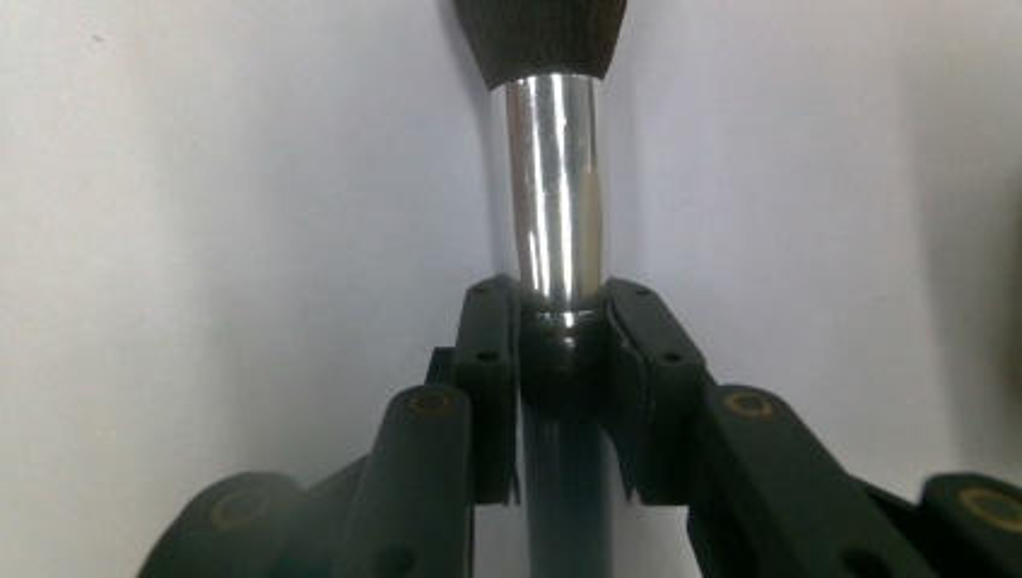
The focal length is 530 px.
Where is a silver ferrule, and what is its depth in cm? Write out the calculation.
Pixel: (548, 121)
Opposite edges: (547, 75), (547, 304)
Apparent size = 304 - 75 = 229 px
True size ~ 3.5 cm
Distance from the camera = focal length * true size / apparent size = 530 * 3.5 / 229 = 8.1 cm
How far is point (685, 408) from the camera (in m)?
0.070
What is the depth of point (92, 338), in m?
0.109
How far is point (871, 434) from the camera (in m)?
0.114
